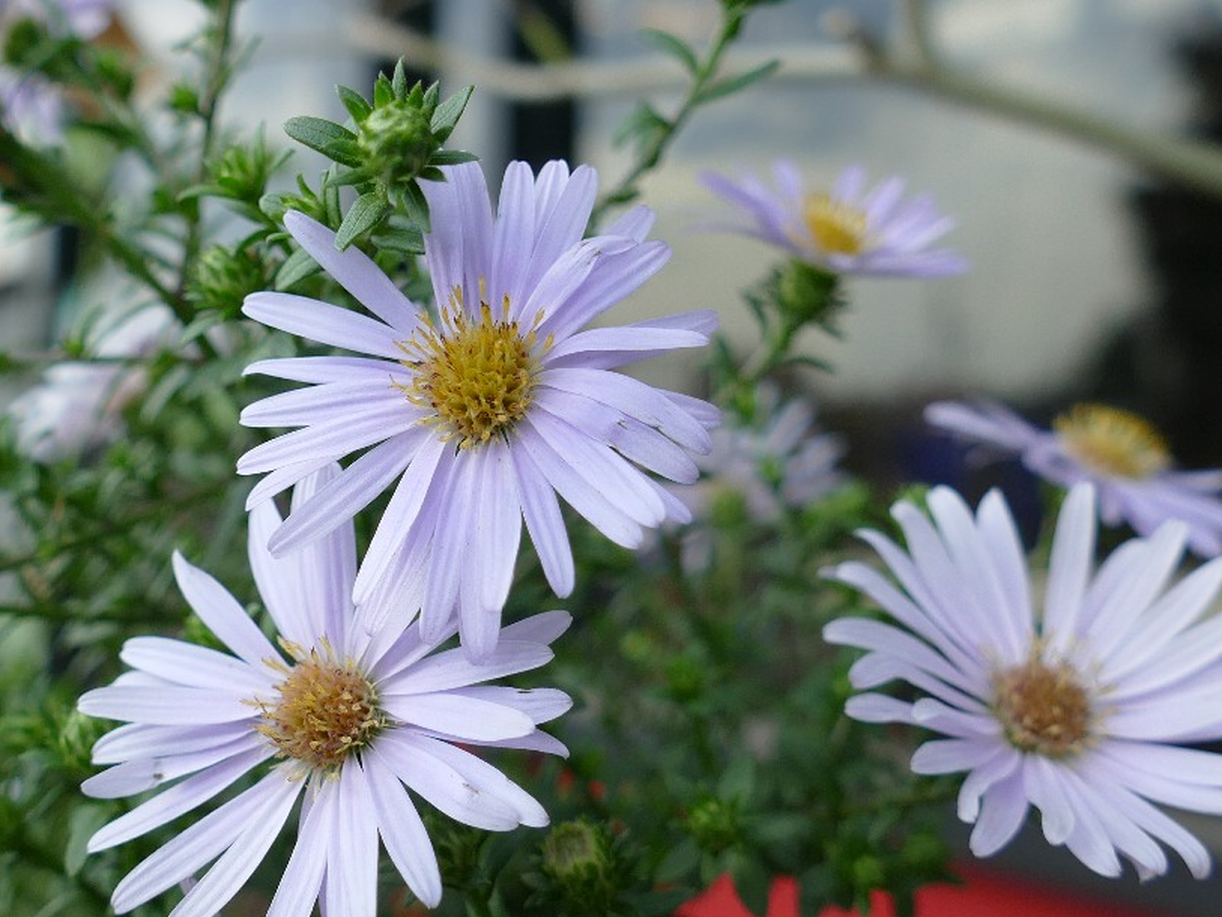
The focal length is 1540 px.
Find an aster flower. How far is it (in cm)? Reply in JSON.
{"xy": [308, 750], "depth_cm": 10.0}
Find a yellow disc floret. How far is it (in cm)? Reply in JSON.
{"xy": [472, 372], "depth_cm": 9.6}
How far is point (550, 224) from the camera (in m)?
0.095
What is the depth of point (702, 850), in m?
0.113
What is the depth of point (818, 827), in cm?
12.3
